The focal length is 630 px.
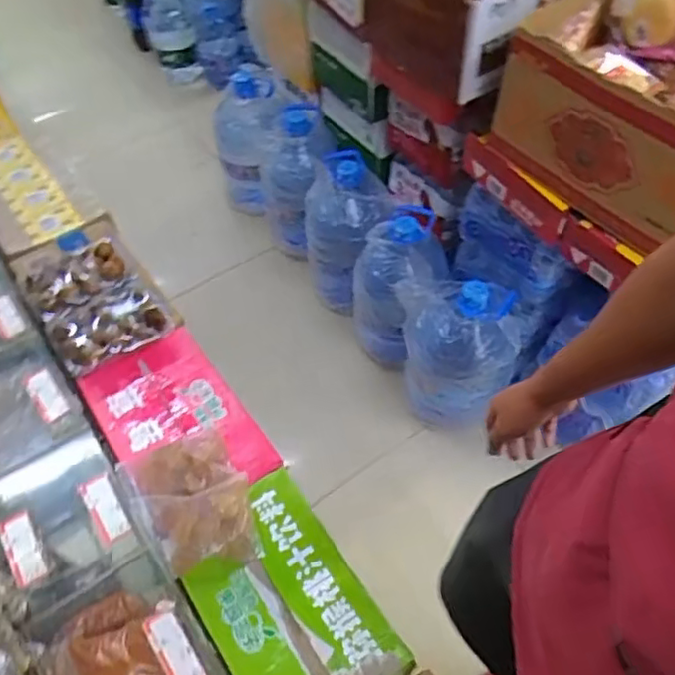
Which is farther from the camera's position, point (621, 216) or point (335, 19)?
point (335, 19)

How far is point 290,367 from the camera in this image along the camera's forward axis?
6.082ft

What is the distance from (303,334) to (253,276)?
24.7cm

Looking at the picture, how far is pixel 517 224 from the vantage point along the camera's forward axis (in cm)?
134.7

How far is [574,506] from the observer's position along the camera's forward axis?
0.492 metres

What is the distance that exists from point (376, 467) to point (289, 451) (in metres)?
0.288

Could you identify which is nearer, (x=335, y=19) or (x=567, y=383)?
(x=567, y=383)

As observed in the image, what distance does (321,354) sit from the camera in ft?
6.220

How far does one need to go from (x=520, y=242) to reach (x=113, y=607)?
103.8 centimetres

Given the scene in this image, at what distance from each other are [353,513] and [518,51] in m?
1.019

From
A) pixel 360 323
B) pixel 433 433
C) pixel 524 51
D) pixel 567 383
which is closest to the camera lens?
pixel 567 383

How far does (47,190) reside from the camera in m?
1.292

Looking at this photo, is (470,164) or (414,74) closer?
(414,74)

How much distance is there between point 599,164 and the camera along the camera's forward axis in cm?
105.7

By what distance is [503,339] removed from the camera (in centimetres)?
143.3

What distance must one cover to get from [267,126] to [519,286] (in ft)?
2.932

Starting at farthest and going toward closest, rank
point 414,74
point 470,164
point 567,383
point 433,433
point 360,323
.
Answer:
point 360,323
point 433,433
point 470,164
point 414,74
point 567,383

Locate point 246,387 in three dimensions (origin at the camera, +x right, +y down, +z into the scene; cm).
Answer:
(-26.1, 14.4, 180.8)

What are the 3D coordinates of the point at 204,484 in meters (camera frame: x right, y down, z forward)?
(-0.180, 0.199, 0.853)

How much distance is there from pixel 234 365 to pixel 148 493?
98.1 cm

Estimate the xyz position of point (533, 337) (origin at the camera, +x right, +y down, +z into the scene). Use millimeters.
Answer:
(480, -1, 1548)

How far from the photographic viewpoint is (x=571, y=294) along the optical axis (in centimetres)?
140.9

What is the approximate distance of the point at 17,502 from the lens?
878 millimetres
